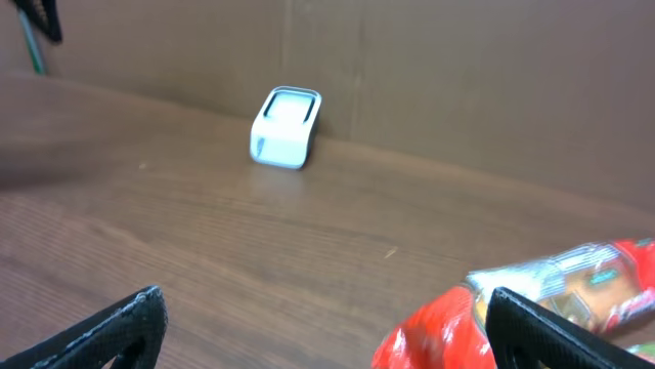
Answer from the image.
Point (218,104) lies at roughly seventy-one centimetres from the camera.
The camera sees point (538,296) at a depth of twenty-six centimetres.
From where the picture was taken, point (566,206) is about fifty centimetres away.
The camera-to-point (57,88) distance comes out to seventy-five centimetres.
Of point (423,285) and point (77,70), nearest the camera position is point (423,285).
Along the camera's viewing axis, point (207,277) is thirty-two centimetres out.
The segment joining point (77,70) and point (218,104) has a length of forty-two centimetres.
